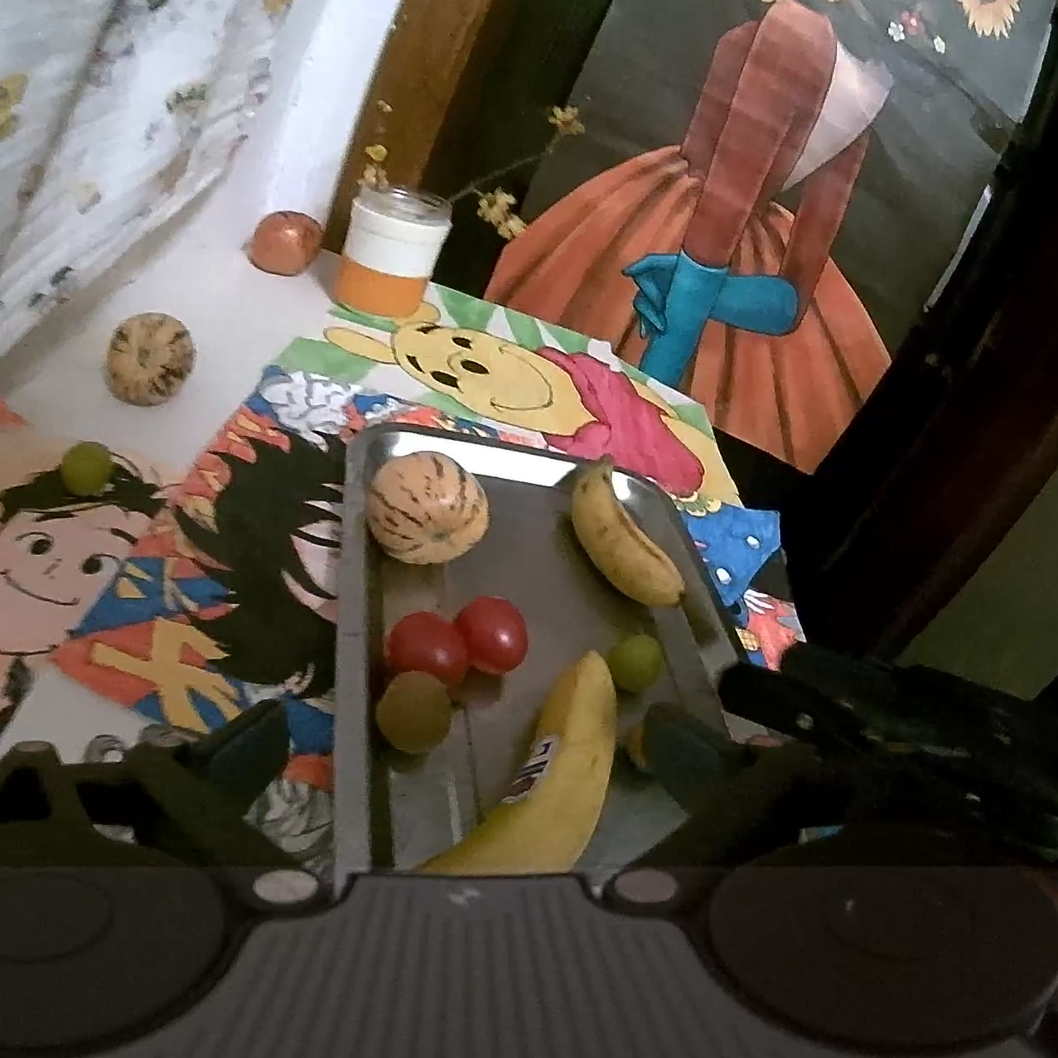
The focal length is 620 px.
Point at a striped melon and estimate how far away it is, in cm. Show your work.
Position in the image: (425, 506)
Edge pixels: (367, 507), (488, 507)
Span in the image = 488 - 367 = 121 px
Actual span ≈ 5.4 cm
Distance = focal length × actual span / span in the image = 620 × 5.4 / 121 = 27.7 cm
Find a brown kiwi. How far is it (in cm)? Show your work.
Position in the image: (411, 708)
Edge pixels: (394, 747), (436, 678)
Span in the image = √((436 - 394)² + (747 - 678)²) = 81 px
Actual span ≈ 2.9 cm
Distance = focal length × actual span / span in the image = 620 × 2.9 / 81 = 22.2 cm
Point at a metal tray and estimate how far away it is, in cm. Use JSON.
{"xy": [402, 809], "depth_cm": 20.0}
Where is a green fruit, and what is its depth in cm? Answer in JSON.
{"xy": [636, 659], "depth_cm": 26.7}
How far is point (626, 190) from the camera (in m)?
0.666
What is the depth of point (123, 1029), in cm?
3.4
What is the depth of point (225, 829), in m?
0.071
